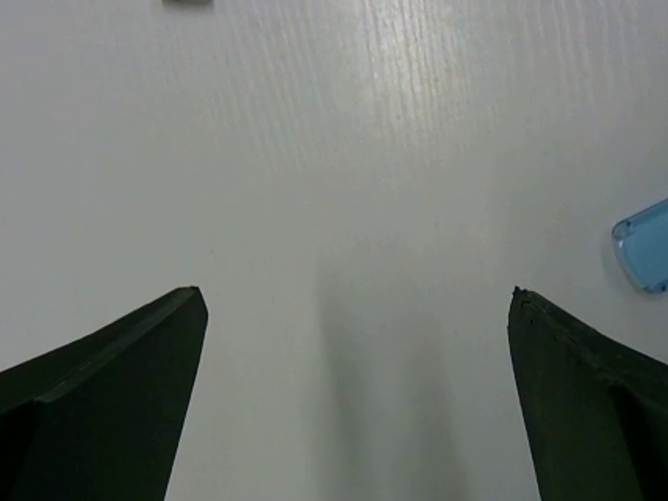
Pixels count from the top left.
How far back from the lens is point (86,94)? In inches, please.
9.8 in
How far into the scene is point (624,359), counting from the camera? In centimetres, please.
9.5 cm
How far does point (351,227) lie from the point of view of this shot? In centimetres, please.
23.1 cm
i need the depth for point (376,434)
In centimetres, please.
24.3 cm
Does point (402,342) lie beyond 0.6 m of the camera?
No
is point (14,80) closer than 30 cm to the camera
Yes
